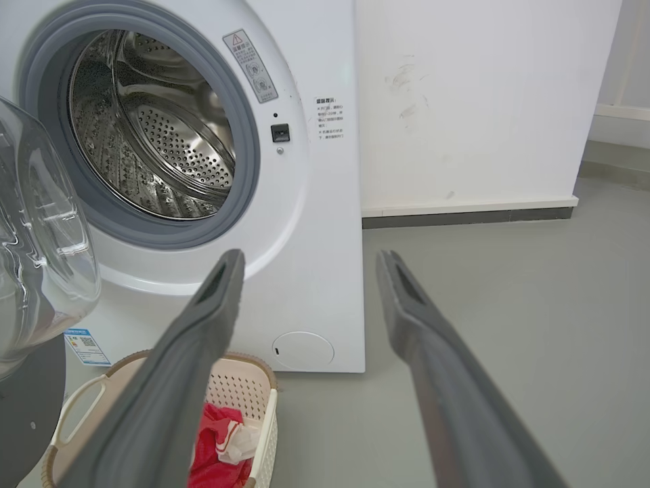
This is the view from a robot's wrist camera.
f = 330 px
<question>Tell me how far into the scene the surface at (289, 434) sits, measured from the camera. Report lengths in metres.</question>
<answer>around 0.582 m</answer>
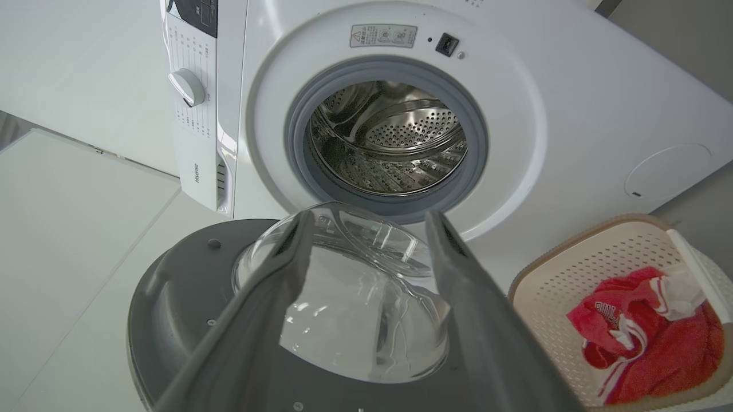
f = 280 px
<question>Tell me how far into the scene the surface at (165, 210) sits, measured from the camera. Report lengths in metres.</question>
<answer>around 1.505 m</answer>
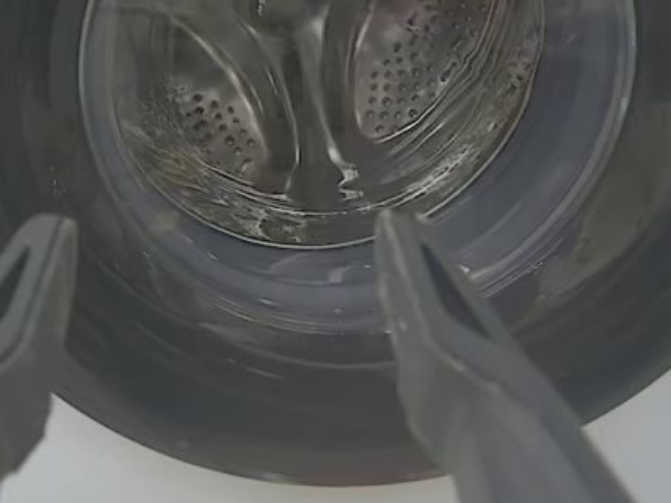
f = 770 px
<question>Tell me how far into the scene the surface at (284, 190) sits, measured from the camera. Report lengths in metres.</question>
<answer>around 0.509 m</answer>
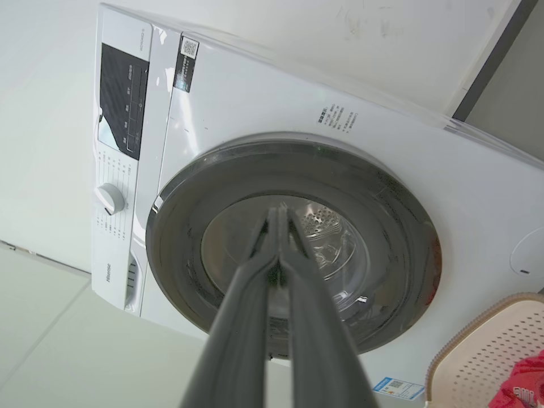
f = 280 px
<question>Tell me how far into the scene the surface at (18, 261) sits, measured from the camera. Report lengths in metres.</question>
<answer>around 1.301 m</answer>
